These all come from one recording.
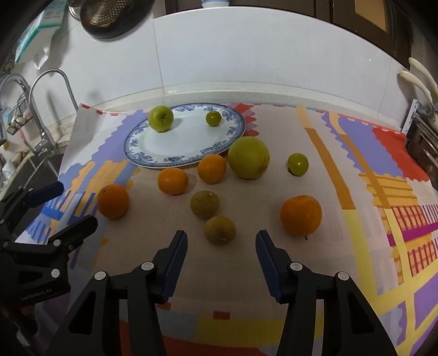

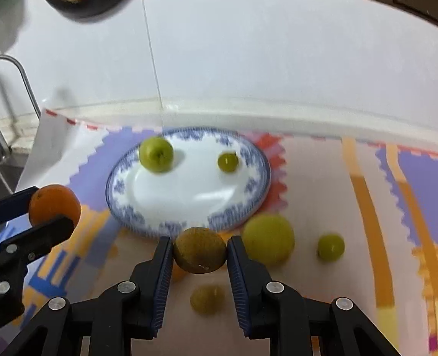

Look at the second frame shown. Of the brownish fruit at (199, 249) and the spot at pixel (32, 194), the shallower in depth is the brownish fruit at (199, 249).
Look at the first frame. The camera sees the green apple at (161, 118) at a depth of 27cm.
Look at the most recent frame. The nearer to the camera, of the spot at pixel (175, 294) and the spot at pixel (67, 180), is the spot at pixel (175, 294).
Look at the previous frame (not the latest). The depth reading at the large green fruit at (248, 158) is 18cm.
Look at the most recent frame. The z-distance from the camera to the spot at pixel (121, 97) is 40cm.
